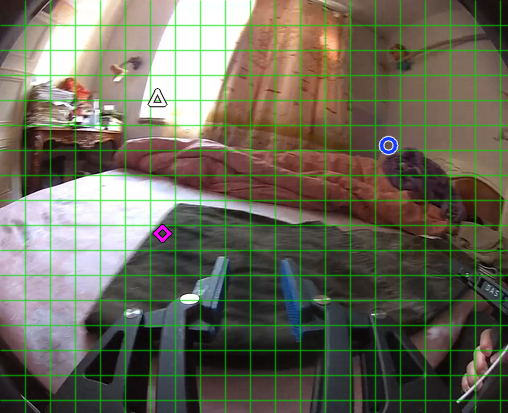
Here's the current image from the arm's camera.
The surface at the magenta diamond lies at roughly 0.23m from the camera.
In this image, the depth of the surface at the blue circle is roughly 1.54m.
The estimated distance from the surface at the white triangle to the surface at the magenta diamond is 1.52m.
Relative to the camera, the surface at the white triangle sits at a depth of 1.22m.
